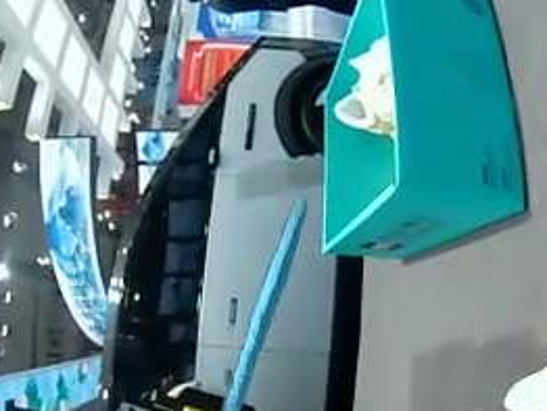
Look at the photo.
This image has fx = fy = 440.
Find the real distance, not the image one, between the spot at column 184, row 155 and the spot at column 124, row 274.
My estimate is 0.84 m.
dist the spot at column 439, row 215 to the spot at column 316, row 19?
That's roughly 5.48 m.
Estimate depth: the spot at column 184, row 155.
The camera is 2.80 m from the spot at column 184, row 155.
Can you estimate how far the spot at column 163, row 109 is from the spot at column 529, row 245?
Somewhere around 7.00 m.
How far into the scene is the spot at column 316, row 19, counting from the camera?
It's about 5.34 m away.
